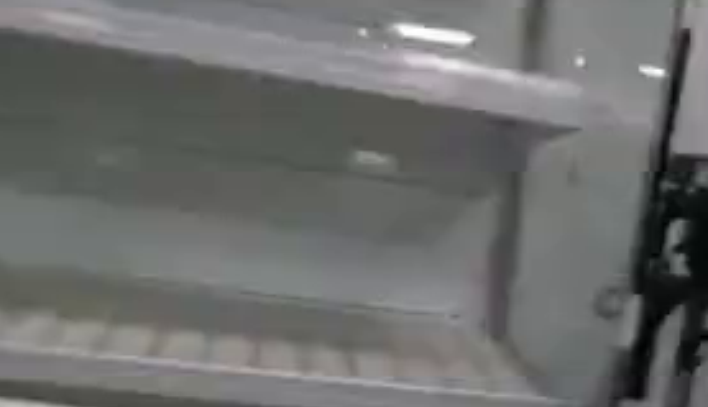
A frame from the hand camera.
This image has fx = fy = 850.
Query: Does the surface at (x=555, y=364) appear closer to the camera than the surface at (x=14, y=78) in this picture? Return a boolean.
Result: True
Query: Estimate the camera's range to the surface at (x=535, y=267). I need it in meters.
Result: 1.18
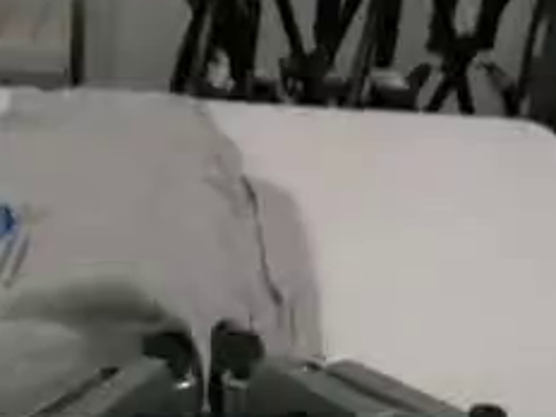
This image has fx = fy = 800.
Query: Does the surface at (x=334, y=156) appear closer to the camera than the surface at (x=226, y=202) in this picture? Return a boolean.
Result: False
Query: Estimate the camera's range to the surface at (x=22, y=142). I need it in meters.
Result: 0.64
